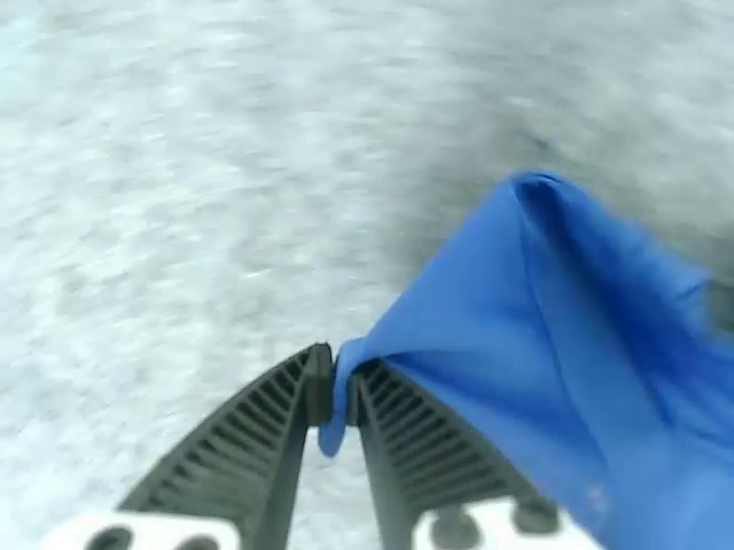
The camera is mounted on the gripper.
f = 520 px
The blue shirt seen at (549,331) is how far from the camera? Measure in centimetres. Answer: 17.8 centimetres
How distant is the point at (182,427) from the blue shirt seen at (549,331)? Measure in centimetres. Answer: 14.2 centimetres
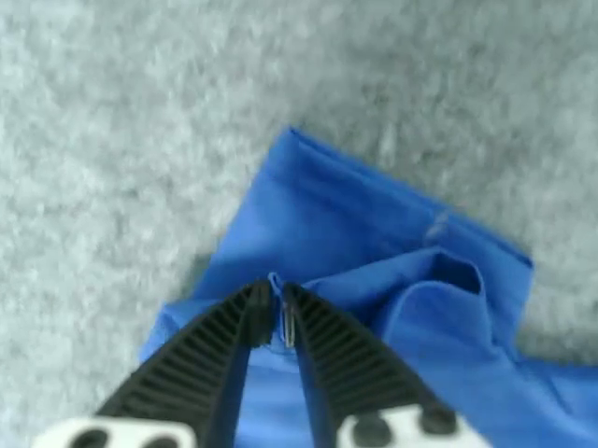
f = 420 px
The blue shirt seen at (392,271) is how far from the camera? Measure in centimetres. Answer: 14.0 centimetres
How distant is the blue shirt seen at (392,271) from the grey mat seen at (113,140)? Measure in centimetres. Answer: 10.1 centimetres
